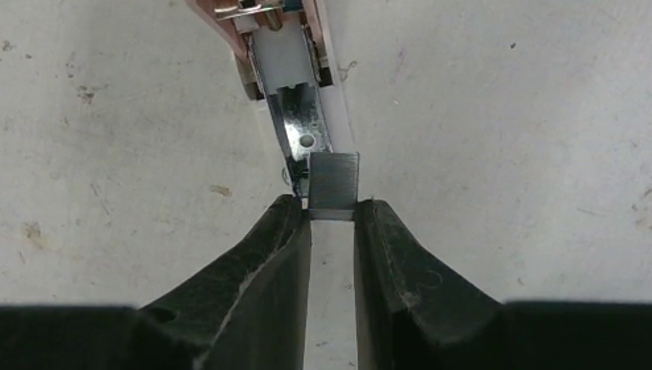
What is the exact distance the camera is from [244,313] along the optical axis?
0.073 m

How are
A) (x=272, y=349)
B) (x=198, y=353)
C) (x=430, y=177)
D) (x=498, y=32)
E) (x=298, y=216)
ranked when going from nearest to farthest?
(x=198, y=353) → (x=272, y=349) → (x=298, y=216) → (x=498, y=32) → (x=430, y=177)

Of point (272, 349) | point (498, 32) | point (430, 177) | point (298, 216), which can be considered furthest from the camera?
point (430, 177)

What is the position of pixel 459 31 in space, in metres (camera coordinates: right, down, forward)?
(0.041, -0.047, 0.170)

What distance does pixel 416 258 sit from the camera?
10.0 cm

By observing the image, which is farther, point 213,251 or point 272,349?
point 213,251

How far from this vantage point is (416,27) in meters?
0.169

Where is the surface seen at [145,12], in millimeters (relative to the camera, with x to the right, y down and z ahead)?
(-52, -50, 164)

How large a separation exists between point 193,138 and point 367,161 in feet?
0.186

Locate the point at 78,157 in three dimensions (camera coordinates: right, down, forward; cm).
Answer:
(-7.9, -0.9, 18.5)

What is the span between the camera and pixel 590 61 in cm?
17.5

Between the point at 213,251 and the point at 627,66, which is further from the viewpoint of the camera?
the point at 213,251

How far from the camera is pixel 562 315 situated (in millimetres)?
34

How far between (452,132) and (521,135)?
0.024m

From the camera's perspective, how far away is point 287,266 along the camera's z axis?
9.7 cm

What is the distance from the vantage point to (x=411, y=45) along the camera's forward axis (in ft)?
0.561

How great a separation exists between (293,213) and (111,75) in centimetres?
8.3

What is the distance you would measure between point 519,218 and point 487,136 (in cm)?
3.5

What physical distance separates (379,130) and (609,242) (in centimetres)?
9.8

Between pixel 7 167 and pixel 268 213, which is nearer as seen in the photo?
pixel 268 213

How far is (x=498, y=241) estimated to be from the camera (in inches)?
8.10

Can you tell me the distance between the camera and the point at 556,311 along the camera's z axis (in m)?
0.034

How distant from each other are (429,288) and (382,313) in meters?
0.013
